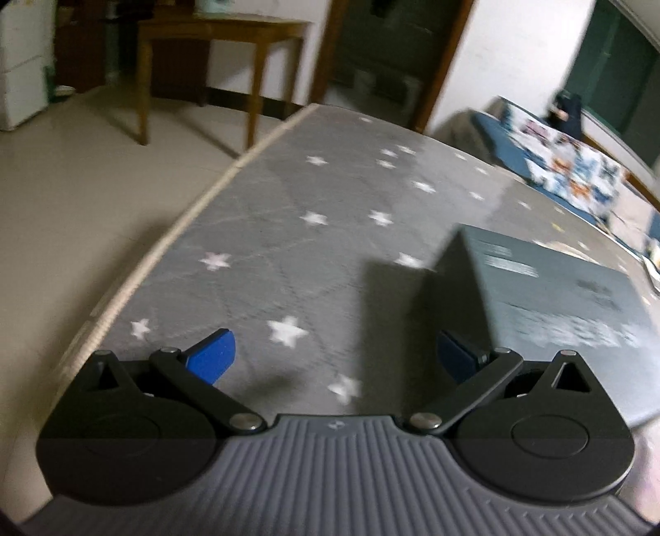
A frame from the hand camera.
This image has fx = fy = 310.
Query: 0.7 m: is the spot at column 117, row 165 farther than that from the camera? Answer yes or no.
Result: yes
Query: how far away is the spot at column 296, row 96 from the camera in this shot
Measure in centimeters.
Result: 191.9 cm
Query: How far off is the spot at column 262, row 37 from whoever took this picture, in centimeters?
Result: 103.7 cm
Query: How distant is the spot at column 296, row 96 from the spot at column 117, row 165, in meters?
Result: 1.263 m
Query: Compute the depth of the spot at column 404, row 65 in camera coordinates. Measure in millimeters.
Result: 2689 mm
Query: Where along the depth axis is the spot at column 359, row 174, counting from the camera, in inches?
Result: 13.8 in
